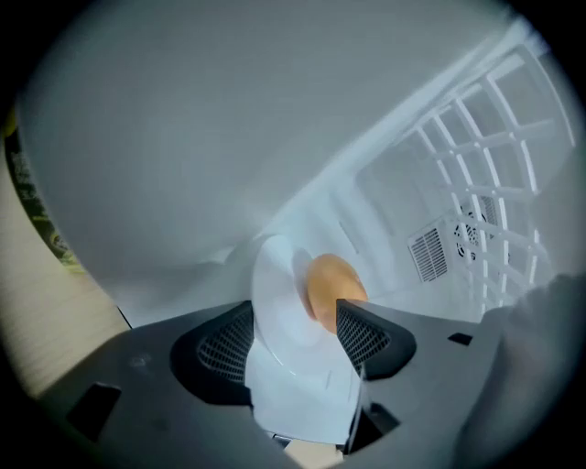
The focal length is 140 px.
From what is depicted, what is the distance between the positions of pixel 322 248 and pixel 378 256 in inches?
3.24

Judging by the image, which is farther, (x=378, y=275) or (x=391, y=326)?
(x=378, y=275)

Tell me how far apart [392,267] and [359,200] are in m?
0.11

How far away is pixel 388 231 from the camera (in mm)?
166

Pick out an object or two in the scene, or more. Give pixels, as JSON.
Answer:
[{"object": "white plate", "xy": [274, 311]}]

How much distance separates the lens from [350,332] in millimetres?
72

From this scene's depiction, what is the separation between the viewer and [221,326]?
0.175ft

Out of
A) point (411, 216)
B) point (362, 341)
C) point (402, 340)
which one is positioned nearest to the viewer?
point (402, 340)

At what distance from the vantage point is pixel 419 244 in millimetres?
156

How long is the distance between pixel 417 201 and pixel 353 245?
4.26 inches

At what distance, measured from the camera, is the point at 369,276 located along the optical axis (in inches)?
7.49

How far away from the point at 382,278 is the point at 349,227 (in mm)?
96

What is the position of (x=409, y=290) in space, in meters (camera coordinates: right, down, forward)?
(0.184, 0.092, 0.175)

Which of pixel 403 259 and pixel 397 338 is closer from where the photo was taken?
pixel 397 338

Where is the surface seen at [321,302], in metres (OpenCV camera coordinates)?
(0.023, 0.059, 0.109)

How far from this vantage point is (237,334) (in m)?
0.07

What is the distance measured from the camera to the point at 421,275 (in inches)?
6.42

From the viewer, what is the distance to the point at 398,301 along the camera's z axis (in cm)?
18.5
